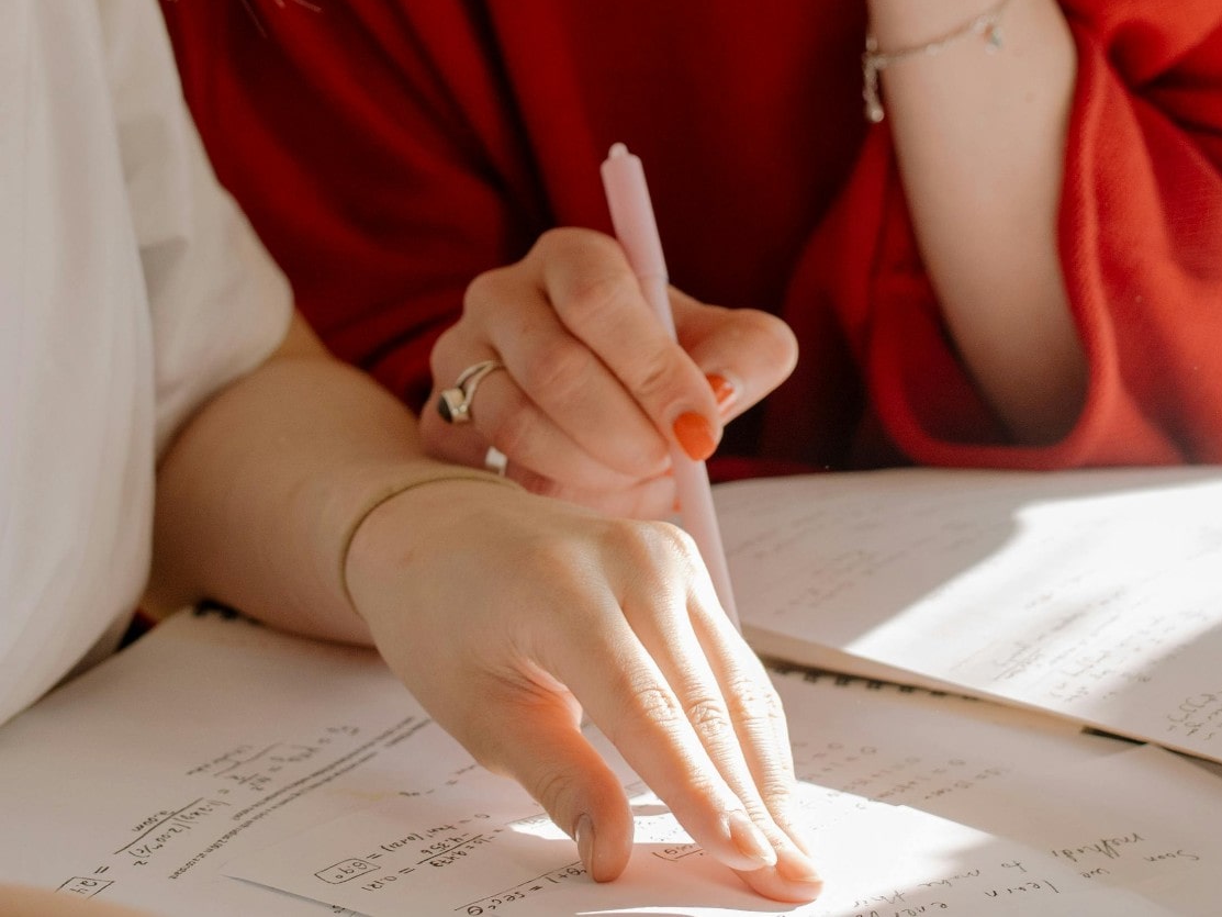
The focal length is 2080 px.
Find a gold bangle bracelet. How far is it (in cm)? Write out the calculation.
Location: (398, 492)
Endpoints: (337, 570), (477, 469)
Size in pixels = √((477 − 337)² + (570 − 469)²) = 173 px
Real size ≈ 4.7 cm
Depth = focal length × real size ÷ size in pixels = 2080 × 4.7 ÷ 173 = 56.5 cm
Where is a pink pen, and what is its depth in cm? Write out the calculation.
Location: (656, 291)
Endpoints: (617, 144), (736, 621)
Size in pixels = √((736 − 617)² + (621 − 144)²) = 492 px
Real size ≈ 13.9 cm
Depth = focal length × real size ÷ size in pixels = 2080 × 13.9 ÷ 492 = 58.8 cm
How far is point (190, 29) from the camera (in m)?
0.738
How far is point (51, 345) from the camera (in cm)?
54.5
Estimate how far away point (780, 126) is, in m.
0.768
